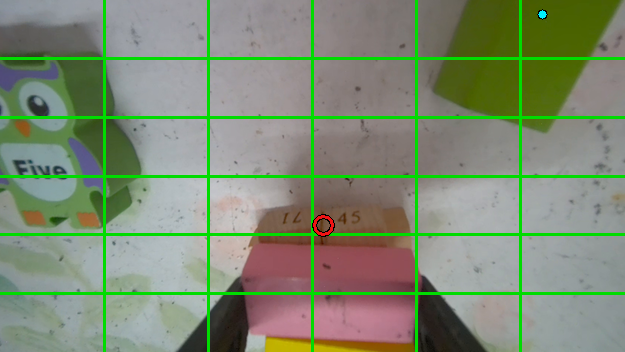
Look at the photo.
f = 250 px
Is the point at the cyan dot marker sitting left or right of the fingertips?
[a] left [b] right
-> b
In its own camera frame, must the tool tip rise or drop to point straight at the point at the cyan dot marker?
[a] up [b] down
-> a
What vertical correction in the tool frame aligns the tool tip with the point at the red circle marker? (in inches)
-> 0.7 in up
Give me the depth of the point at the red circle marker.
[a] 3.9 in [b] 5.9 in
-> a
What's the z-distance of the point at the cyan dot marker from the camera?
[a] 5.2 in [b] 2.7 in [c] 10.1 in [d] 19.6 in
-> b
